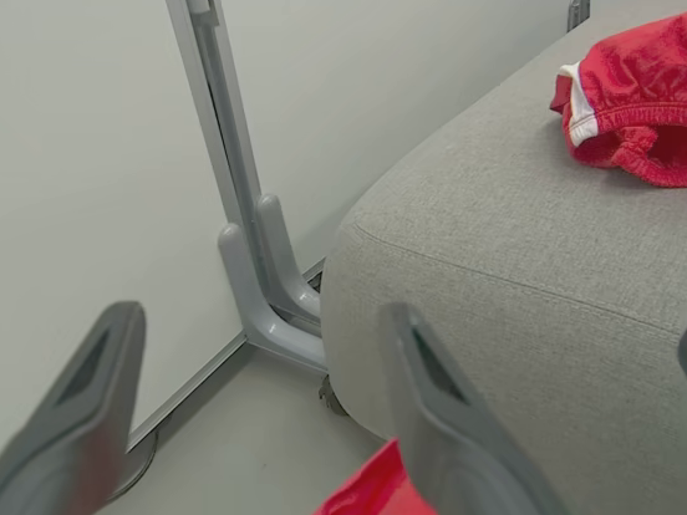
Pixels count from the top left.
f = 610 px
farther from lens, the grey seat near (482, 256) or pixel (550, 127): Pixel (550, 127)
pixel (153, 406) depth: 0.73 m
pixel (540, 371) vs pixel (492, 478) farther: Pixel (540, 371)
sensor-to-pixel (65, 264) distance: 0.59 m
